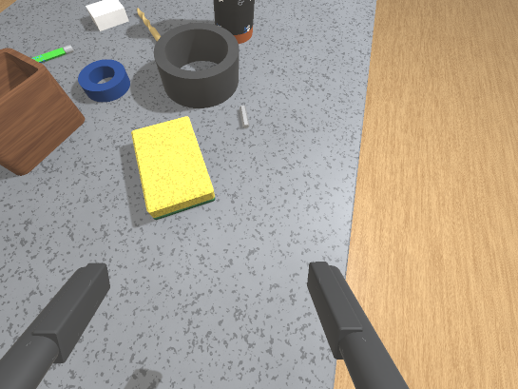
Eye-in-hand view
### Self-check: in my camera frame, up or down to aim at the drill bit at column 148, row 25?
up

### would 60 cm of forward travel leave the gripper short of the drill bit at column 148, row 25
Nope

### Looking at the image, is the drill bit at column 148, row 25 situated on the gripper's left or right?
left

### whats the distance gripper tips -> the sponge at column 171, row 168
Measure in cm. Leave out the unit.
15.9

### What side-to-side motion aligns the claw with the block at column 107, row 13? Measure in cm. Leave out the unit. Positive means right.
-17.5

